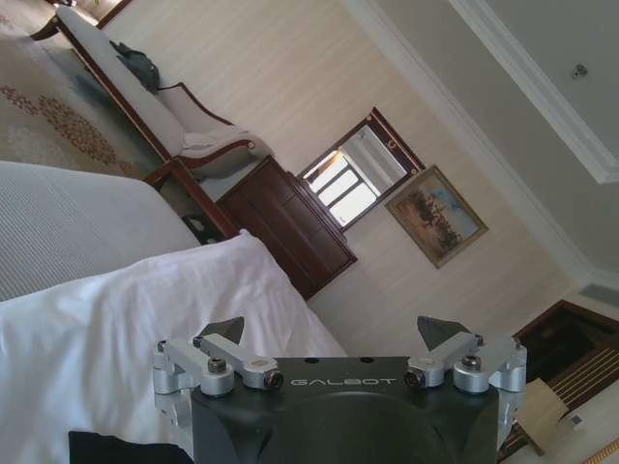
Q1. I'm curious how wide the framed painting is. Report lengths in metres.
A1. Roughly 0.81 metres

